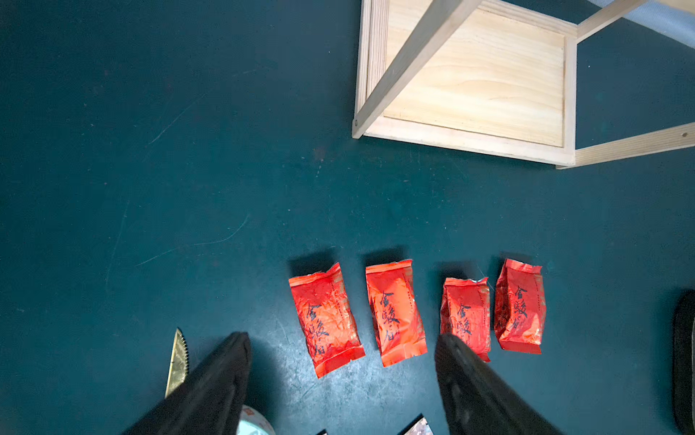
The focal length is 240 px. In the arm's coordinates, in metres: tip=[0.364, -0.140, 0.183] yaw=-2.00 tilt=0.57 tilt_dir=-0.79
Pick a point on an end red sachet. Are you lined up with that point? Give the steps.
End red sachet: pixel (519, 296)
Going straight down, the gripper lands at: (310, 274)
Gap right in the image: about 0.252 m
Gap up in the image: about -0.036 m
Image right, in the arm's axes = (cos(yaw), sin(yaw)) = (cos(-2.00), sin(-2.00)) = (-0.416, -0.909)
Image up, in the arm's axes = (-sin(yaw), cos(yaw)) = (0.909, -0.416)
Move = gap right * image right + gap up * image up = 0.252 * (-0.416, -0.909) + (-0.036) * (0.909, -0.416) = (-0.138, -0.214) m
Goal = tip + move = (0.364, -0.140) + (-0.138, -0.214) = (0.226, -0.354) m
Length of the move = sqrt((-0.138)^2 + (-0.214)^2) = 0.255 m
Lined up (within 0.02 m)? 0.255 >= 0.02, so no
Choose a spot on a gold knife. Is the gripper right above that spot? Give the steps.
Gold knife: pixel (179, 352)
Going straight down, the gripper lands at: (310, 274)
Gap right in the image: about -0.124 m
Gap up in the image: about -0.069 m
Image right, in the arm's axes = (cos(yaw), sin(yaw)) = (cos(-2.00), sin(-2.00)) = (-0.416, -0.909)
Image up, in the arm's axes = (-sin(yaw), cos(yaw)) = (0.909, -0.416)
Move = gap right * image right + gap up * image up = -0.124 * (-0.416, -0.909) + (-0.069) * (0.909, -0.416) = (-0.011, 0.141) m
Goal = tip + move = (0.364, -0.140) + (-0.011, 0.141) = (0.353, 0.001) m
Length of the move = sqrt((-0.011)^2 + 0.141^2) = 0.141 m
Lined up (within 0.02 m)? 0.141 >= 0.02, so no
